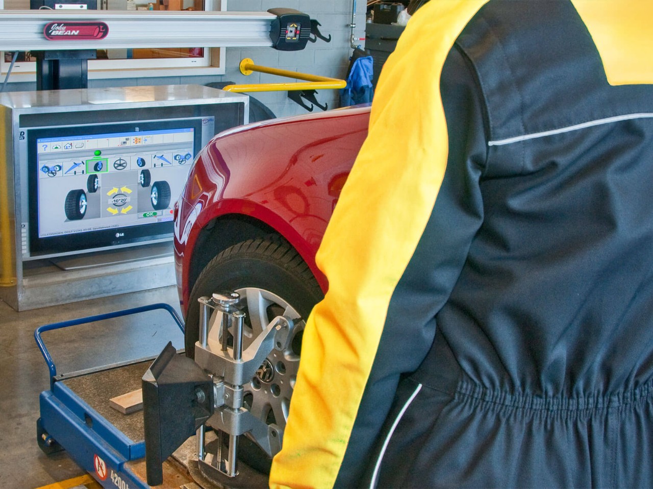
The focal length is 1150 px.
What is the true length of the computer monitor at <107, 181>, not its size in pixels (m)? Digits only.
0.83
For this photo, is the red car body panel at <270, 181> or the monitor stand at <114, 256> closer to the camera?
red car body panel
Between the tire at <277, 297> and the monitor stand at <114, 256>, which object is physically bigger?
tire
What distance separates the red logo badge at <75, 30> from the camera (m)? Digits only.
4.26
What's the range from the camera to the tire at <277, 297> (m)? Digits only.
2.93
